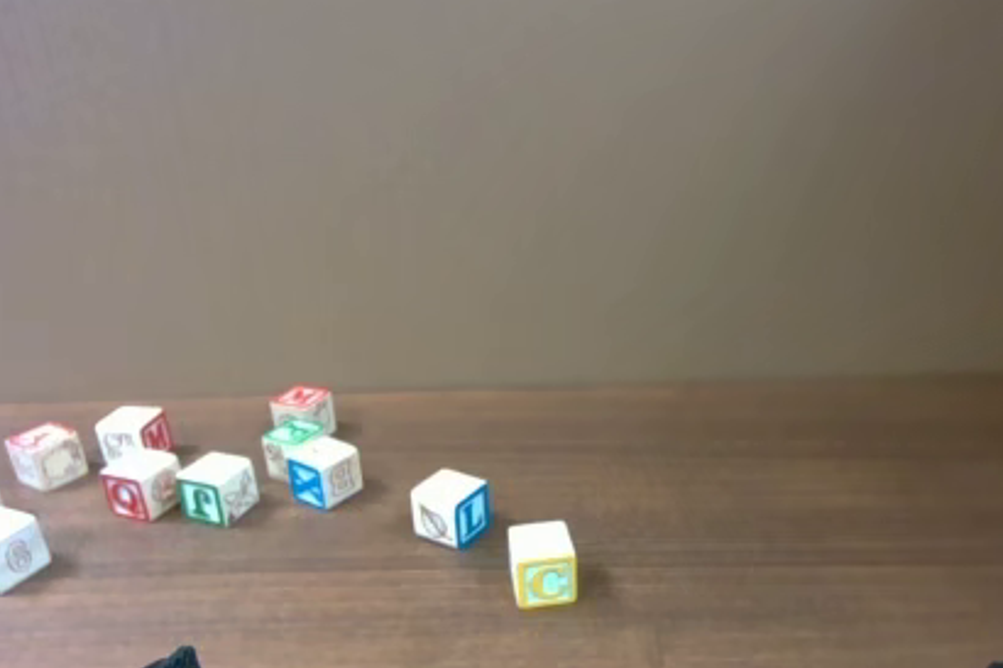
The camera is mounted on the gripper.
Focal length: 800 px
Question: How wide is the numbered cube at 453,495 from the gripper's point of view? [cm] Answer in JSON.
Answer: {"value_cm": 4.3}

